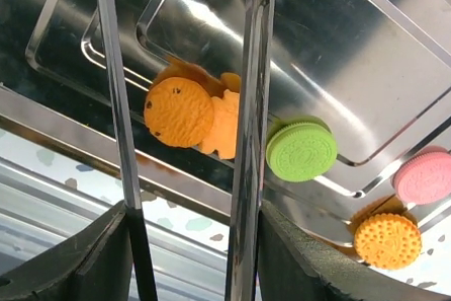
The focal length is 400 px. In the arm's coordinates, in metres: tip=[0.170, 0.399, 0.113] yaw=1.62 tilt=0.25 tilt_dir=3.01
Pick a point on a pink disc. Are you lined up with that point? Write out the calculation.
Pink disc: pixel (431, 175)
Going straight down, the gripper lands at: (188, 101)
Offset right in the image ≈ 0.167 m
Offset up in the image ≈ -0.067 m
Image right, in the arm's axes = (cos(yaw), sin(yaw)) = (cos(1.62), sin(1.62)) = (-0.049, 0.999)
Image up, in the arm's axes = (-sin(yaw), cos(yaw)) = (-0.999, -0.049)
Move = offset right × image right + offset up × image up = 0.167 × (-0.049, 0.999) + (-0.067) × (-0.999, -0.049) = (0.059, 0.170) m
Goal = tip + move = (0.170, 0.399) + (0.059, 0.170) = (0.229, 0.569) m
Length of the move = √(0.059² + 0.170²) = 0.180 m
Lined up (within 0.02 m)? 0.180 ≥ 0.02, so no
